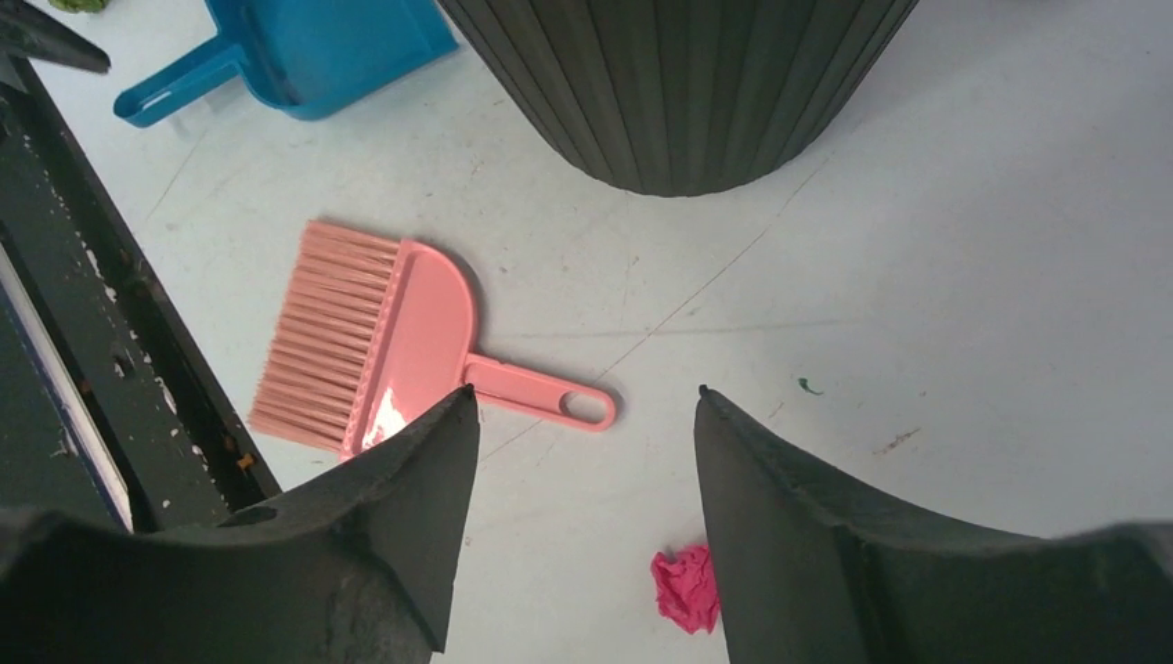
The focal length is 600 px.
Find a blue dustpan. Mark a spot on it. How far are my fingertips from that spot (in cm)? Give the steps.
Where the fingertips would meet: pixel (585, 400), depth ≈ 14.9 cm
Blue dustpan: pixel (316, 51), depth ≈ 34.6 cm
Forward = object depth - fingertip depth = 34.6 - 14.9 = 19.7 cm
Right of the fingertips ≈ -16.0 cm
Down from the fingertips ≈ -18.1 cm
Straight-line distance = √(forward² + right² + down²) = √(19.7² + (-16.0)² + (-18.1)²) = 31.2 cm
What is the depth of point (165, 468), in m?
0.328
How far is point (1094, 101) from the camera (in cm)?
27.7
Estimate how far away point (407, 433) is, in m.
0.109
